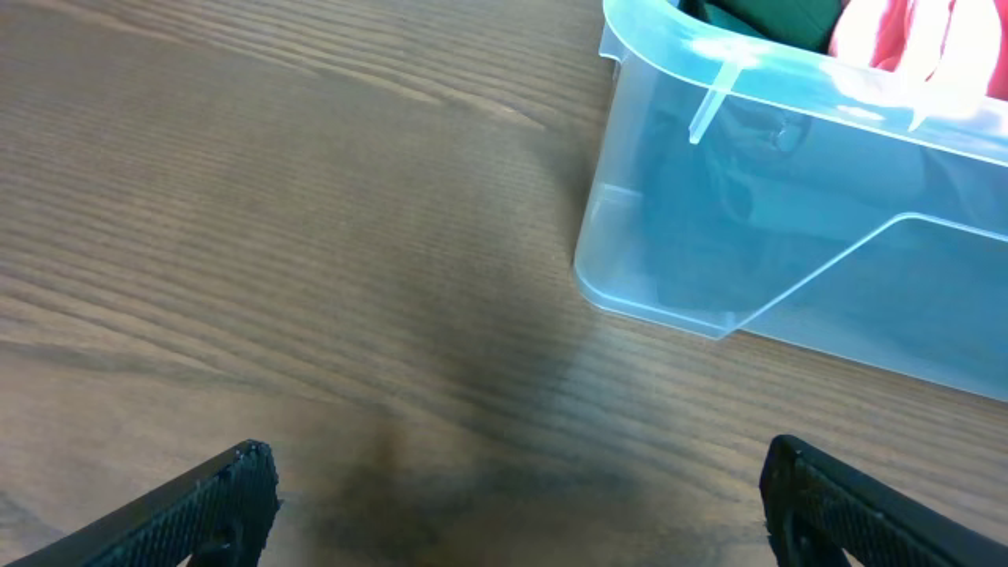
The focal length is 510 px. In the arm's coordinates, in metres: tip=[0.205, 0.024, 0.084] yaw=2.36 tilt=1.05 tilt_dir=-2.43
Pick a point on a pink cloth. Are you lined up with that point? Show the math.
Pink cloth: pixel (933, 40)
Going straight down, the gripper lands at: (466, 539)
Error right in the picture ≈ 0.129 m
Error up in the picture ≈ 0.124 m
Picture right, in the arm's axes = (cos(yaw), sin(yaw)) = (cos(2.36), sin(2.36)) = (-0.710, 0.704)
Picture up, in the arm's axes = (-sin(yaw), cos(yaw)) = (-0.704, -0.710)
Move = error right × picture right + error up × picture up = 0.129 × (-0.710, 0.704) + 0.124 × (-0.704, -0.710) = (-0.179, 0.003) m
Target = tip + move = (0.205, 0.024) + (-0.179, 0.003) = (0.026, 0.027) m
Length of the move = √((-0.179)² + 0.003²) = 0.179 m
Lined up (within 0.02 m)? 0.179 ≥ 0.02, so no
